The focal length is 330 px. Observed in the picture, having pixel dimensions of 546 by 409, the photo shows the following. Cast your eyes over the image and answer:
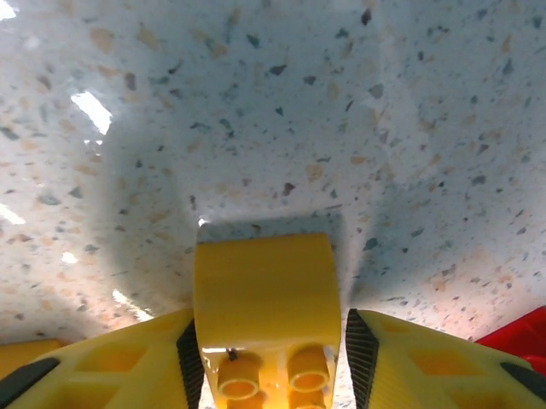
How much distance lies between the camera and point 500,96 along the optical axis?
0.065 metres

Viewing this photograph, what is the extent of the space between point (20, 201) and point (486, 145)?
10.0 centimetres

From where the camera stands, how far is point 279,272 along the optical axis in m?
0.071

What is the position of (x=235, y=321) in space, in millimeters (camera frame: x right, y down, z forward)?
(-8, 25, 69)

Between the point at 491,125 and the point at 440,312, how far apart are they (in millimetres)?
62

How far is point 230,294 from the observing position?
0.070m

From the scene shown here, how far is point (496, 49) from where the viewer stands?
6.0cm

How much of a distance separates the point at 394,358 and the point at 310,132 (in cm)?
4.6

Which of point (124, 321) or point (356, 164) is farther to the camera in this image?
point (124, 321)

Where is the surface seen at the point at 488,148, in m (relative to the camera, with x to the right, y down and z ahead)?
(0.047, -0.012, 0.071)

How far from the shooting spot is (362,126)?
0.216 feet

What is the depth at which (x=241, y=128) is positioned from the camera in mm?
64

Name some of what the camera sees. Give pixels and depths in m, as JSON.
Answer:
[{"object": "yellow lego", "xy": [262, 289], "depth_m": 0.070}]

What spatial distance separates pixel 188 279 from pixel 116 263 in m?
0.018

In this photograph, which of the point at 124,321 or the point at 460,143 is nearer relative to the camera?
the point at 460,143

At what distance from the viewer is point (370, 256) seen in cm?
8.6

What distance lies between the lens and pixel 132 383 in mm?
55

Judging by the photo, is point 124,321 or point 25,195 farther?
point 124,321
